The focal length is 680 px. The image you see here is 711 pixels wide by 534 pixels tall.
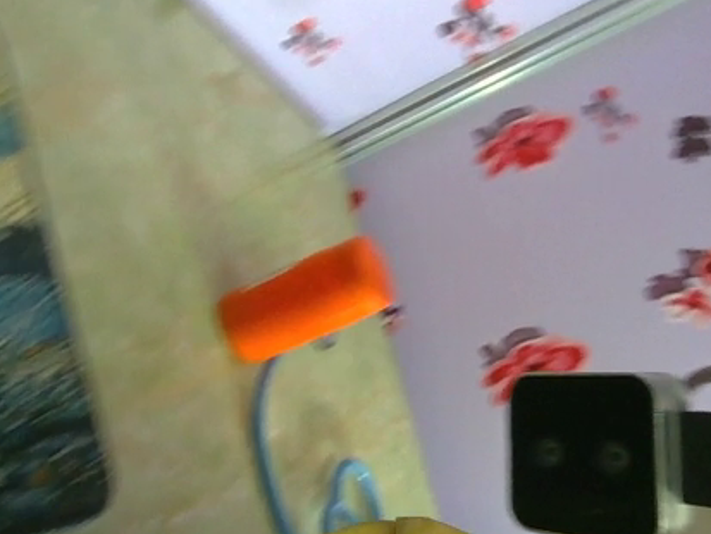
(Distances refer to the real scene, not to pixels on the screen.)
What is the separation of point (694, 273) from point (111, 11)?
60.5 centimetres

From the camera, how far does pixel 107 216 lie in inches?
15.74

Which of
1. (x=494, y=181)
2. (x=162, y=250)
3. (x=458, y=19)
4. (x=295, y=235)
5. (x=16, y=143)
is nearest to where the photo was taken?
(x=16, y=143)

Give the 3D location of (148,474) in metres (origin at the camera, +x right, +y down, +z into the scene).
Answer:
(-0.105, 0.106, 0.343)

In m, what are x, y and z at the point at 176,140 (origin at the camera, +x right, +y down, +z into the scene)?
(-0.132, -0.093, 0.510)

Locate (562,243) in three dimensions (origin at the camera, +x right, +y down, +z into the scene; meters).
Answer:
(0.239, -0.027, 0.774)

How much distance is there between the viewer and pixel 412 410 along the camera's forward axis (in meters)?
0.79

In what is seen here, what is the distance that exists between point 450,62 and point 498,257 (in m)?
0.25

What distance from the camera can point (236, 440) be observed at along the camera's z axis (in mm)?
421

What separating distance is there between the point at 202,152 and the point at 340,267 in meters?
0.18

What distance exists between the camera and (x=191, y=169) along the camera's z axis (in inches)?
20.25

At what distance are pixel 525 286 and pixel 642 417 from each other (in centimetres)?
63.2

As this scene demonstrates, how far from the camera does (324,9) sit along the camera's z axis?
0.72m

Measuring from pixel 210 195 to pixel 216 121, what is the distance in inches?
3.69

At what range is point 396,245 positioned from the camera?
86.3 centimetres

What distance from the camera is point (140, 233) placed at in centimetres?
42.3

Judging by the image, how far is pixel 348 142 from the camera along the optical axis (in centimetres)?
90.3

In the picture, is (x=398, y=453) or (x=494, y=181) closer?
(x=398, y=453)

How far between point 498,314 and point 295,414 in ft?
1.17

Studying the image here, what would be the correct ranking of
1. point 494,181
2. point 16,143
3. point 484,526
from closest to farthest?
point 16,143
point 484,526
point 494,181

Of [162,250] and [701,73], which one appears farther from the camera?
[701,73]

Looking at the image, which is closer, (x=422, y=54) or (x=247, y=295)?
(x=247, y=295)

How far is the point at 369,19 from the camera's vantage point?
74.6cm
